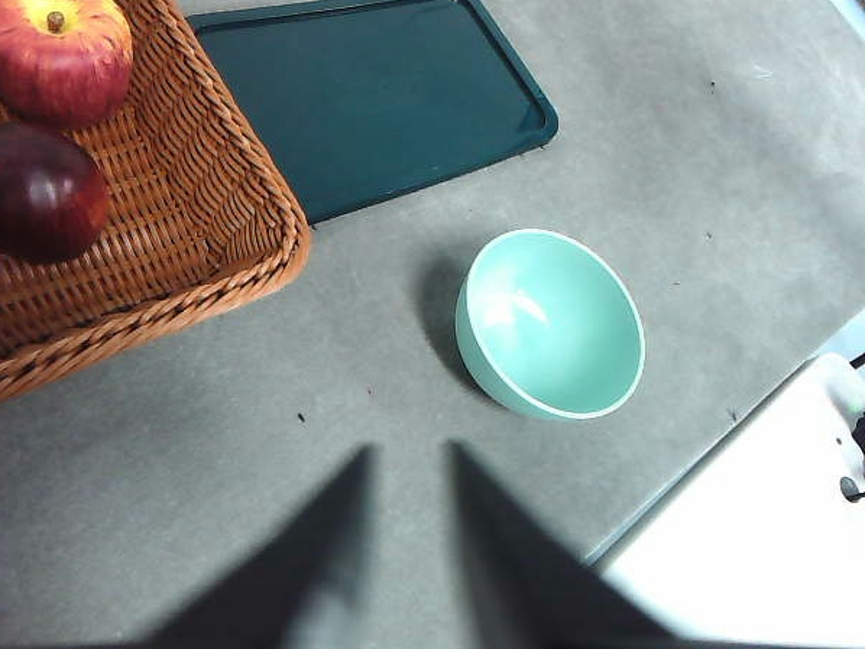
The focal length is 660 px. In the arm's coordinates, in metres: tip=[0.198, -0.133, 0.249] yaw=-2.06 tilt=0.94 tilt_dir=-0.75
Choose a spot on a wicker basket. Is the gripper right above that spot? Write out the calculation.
Wicker basket: at (214, 188)
Going straight down, the gripper lands at: (253, 604)
Offset right in the picture ≈ -0.052 m
Offset up in the picture ≈ 0.199 m
Picture right, in the arm's axes = (cos(yaw), sin(yaw)) = (cos(-2.06), sin(-2.06)) = (-0.470, -0.883)
Picture up, in the arm's axes = (-sin(yaw), cos(yaw)) = (0.883, -0.470)
Move = offset right * picture right + offset up * picture up = -0.052 * (-0.470, -0.883) + 0.199 * (0.883, -0.470) = (0.200, -0.048) m
New position = tip + move = (0.198, -0.133) + (0.200, -0.048) = (0.398, -0.181) m
Length of the move = sqrt(0.200^2 + (-0.048)^2) = 0.206 m
Lined up (within 0.02 m)? 0.206 >= 0.02, so no
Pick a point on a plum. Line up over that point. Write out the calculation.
Plum: at (29, 191)
Going straight down, the gripper lands at: (253, 604)
Offset right in the picture ≈ -0.123 m
Offset up in the picture ≈ 0.148 m
Picture right, in the arm's axes = (cos(yaw), sin(yaw)) = (cos(-2.06), sin(-2.06)) = (-0.470, -0.883)
Picture up, in the arm's axes = (-sin(yaw), cos(yaw)) = (0.883, -0.470)
Move = offset right * picture right + offset up * picture up = -0.123 * (-0.470, -0.883) + 0.148 * (0.883, -0.470) = (0.188, 0.039) m
New position = tip + move = (0.198, -0.133) + (0.188, 0.039) = (0.386, -0.094) m
Length of the move = sqrt(0.188^2 + 0.039^2) = 0.192 m
Lined up before moving (within 0.02 m)? 0.192 >= 0.02, so no
